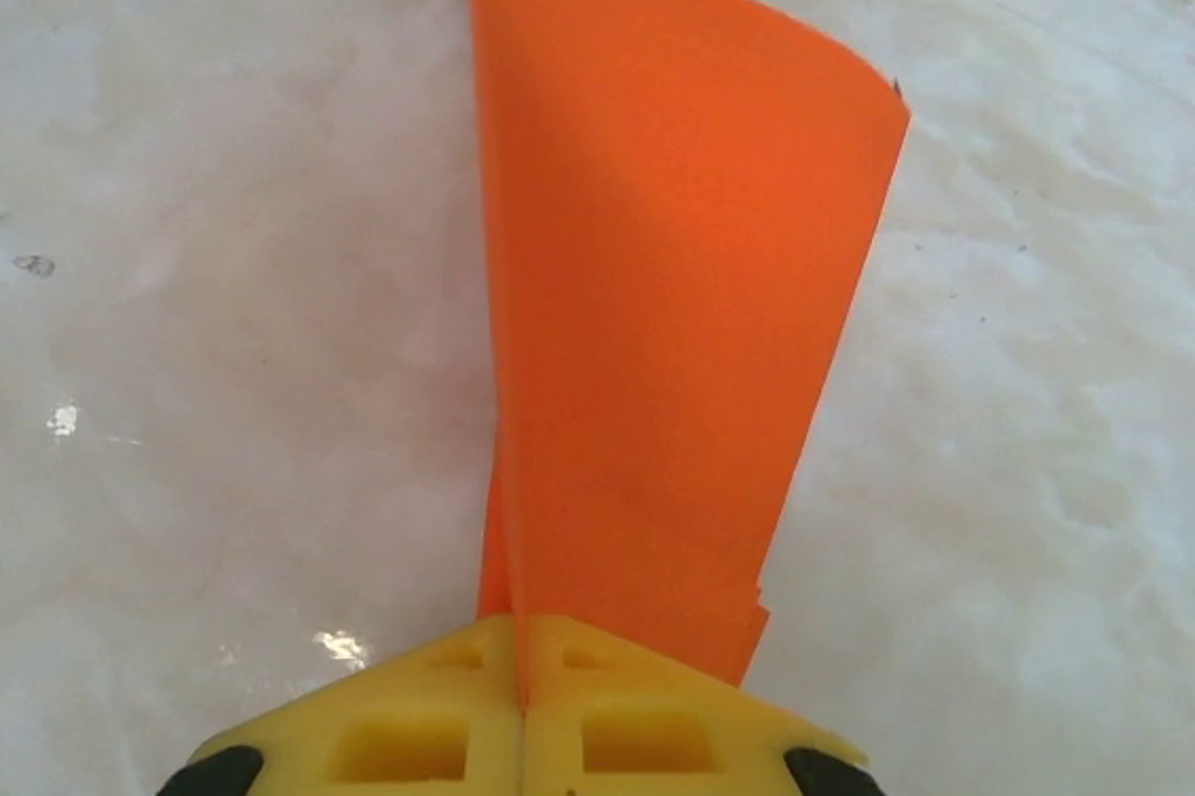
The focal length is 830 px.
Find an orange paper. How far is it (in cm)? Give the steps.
Pixel: (689, 155)
Edges: (491, 258), (867, 249)
Span in pixels = sqrt((867 - 491)**2 + (258 - 249)**2) = 376 px
Physical span ~ 6.6 cm
Depth = focal length * physical span / span in pixels = 830 * 6.6 / 376 = 14.6 cm
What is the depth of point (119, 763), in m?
0.10
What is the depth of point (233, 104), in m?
0.14
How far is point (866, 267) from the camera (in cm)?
14.4
